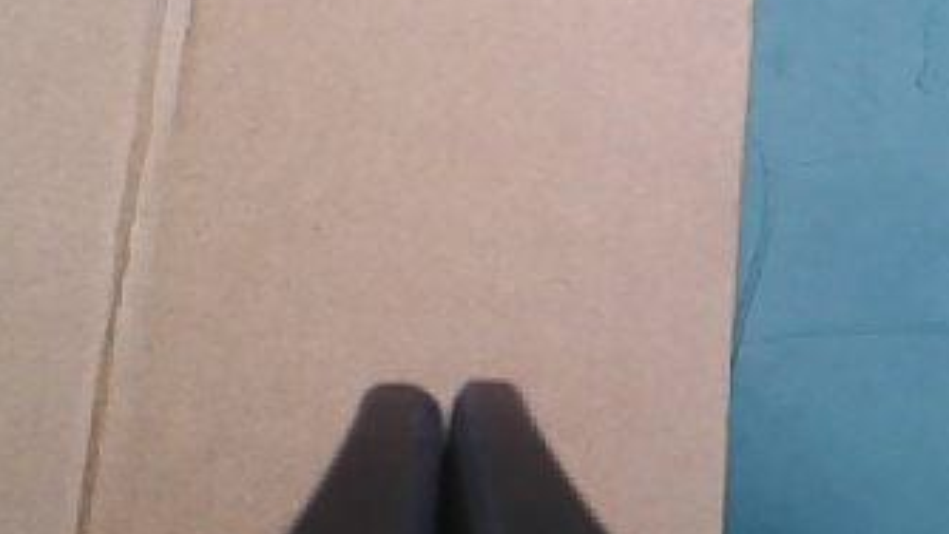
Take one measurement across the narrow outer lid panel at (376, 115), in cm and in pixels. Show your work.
Physical span ≈ 9.8 cm
Endpoints: (157, 100), (741, 140)
Apparent span = √((741 - 157)² + (140 - 100)²) = 585 px
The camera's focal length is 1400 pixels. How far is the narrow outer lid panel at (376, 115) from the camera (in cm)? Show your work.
Depth = focal length × physical span / apparent span = 1400 × 9.8 / 585 = 23.5 cm
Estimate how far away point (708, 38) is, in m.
0.23
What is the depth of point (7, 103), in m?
0.24
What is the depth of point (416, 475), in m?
0.10
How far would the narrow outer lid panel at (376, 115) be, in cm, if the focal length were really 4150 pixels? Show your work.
Depth = focal length × physical span / apparent span = 4150 × 9.8 / 585 = 69.5 cm
